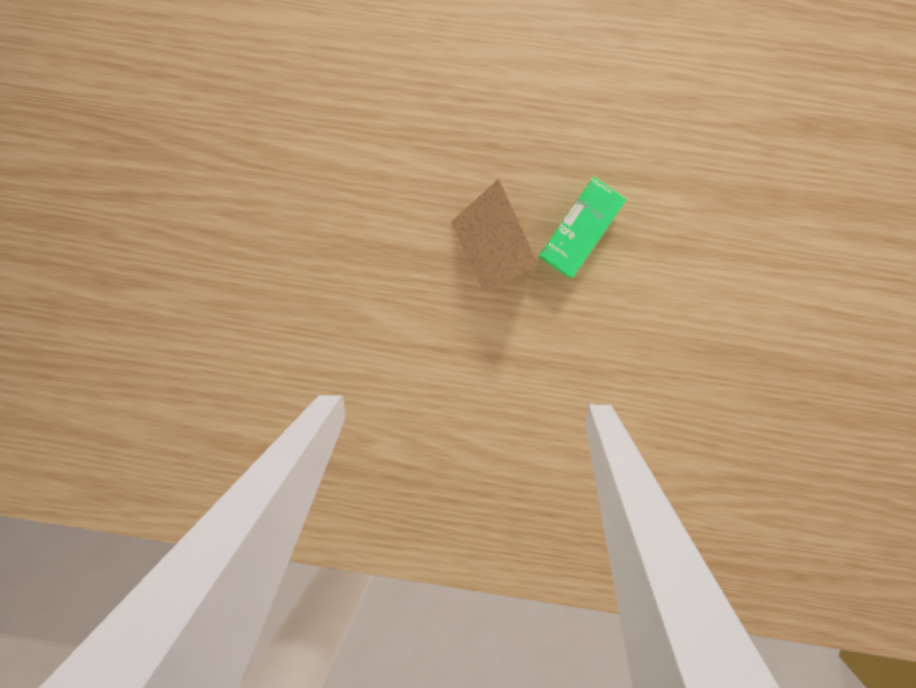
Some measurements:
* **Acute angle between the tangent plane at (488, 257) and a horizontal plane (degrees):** 61
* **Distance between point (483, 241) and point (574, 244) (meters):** 0.079
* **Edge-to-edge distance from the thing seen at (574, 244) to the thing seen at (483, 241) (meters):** 0.008
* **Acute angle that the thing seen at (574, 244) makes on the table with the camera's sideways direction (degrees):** 56
